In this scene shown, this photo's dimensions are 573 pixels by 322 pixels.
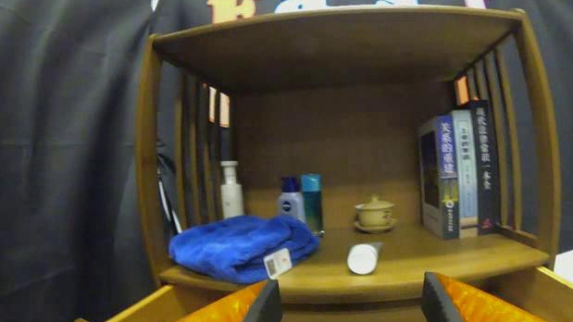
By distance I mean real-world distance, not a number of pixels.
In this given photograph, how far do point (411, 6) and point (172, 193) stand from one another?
114.3 cm

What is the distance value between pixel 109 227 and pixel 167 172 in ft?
1.21

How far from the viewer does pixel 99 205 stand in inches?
37.11

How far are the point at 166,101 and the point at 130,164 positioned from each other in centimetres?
33.5

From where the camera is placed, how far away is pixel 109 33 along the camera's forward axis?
1.02 metres

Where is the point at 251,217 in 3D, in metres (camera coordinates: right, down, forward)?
(-0.063, 0.112, 0.516)

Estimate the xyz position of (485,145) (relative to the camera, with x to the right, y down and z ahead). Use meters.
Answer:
(0.350, -0.032, 0.455)

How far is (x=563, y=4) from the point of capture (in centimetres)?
89.8

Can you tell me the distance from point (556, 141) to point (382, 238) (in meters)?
0.39

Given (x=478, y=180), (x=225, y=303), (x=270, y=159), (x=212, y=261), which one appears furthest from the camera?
(x=270, y=159)

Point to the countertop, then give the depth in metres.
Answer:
(415,260), 0.393 metres

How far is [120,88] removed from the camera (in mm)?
1105

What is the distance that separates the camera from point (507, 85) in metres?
0.41

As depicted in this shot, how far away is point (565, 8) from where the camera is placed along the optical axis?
2.928 ft

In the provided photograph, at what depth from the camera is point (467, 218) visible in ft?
1.50

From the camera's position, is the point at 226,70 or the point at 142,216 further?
the point at 226,70

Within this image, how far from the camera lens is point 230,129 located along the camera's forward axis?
74.8cm

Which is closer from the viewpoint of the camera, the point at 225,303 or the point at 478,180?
the point at 225,303
